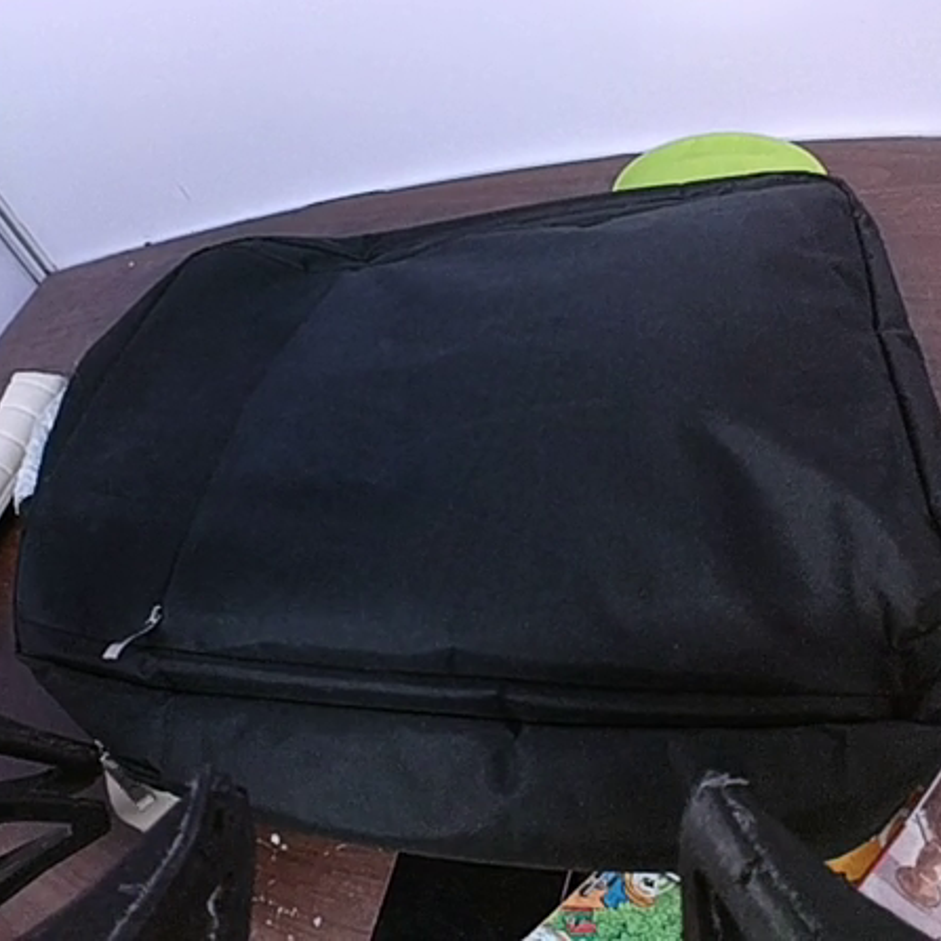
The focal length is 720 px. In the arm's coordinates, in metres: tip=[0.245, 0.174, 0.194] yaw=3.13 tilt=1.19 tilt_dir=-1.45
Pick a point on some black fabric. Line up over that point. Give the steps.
Black fabric: pixel (531, 518)
Spot straight below the gripper: (614, 896)
Gap right in the image ≈ -0.002 m
Gap up in the image ≈ 0.107 m
Image right, in the arm's axes = (cos(yaw), sin(yaw)) = (cos(3.13), sin(3.13)) = (-1.000, 0.012)
Image up, in the arm's axes = (-sin(yaw), cos(yaw)) = (-0.012, -1.000)
Move = gap right × image right + gap up × image up = -0.002 × (-1.000, 0.012) + 0.107 × (-0.012, -1.000) = (0.001, -0.107) m
New position = tip + move = (0.245, 0.174) + (0.001, -0.107) = (0.246, 0.067) m
Distance to move = √(0.001² + (-0.107)²) = 0.107 m
Lined up to begin with (within 0.02 m)? 0.107 ≥ 0.02, so no
